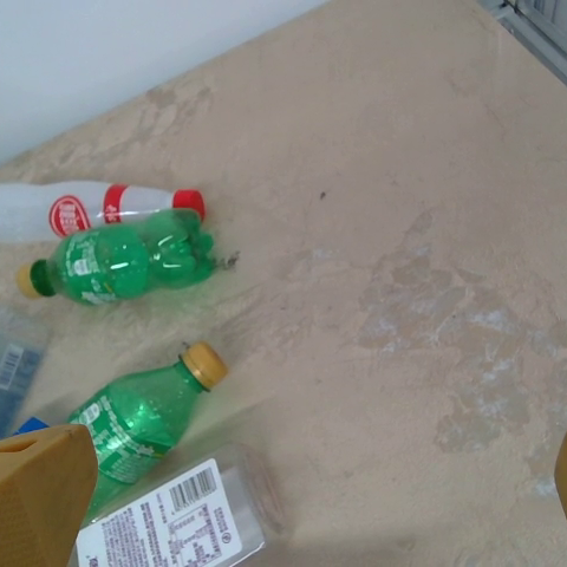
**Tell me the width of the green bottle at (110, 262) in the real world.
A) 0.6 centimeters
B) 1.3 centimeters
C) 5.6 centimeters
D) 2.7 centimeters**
C) 5.6 centimeters

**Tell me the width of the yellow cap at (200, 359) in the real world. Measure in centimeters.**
1.9 centimeters

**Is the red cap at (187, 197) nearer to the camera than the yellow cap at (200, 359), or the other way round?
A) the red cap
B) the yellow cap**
B) the yellow cap

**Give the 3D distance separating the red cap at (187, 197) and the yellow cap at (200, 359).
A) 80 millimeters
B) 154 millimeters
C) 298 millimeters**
B) 154 millimeters

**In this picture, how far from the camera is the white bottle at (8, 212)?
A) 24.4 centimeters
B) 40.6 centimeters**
B) 40.6 centimeters

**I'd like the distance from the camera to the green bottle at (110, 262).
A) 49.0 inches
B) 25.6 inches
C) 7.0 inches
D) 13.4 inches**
D) 13.4 inches

